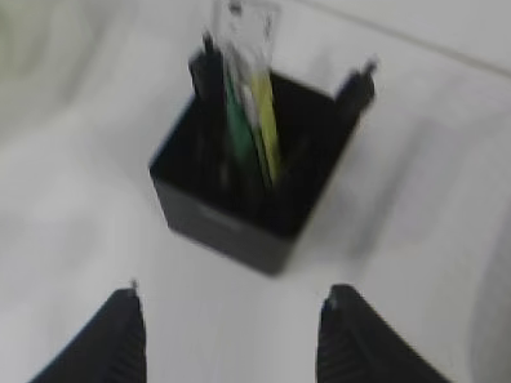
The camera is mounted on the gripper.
From the end effector fingertips to the knife located at <250, 125> it is 19.0 cm.
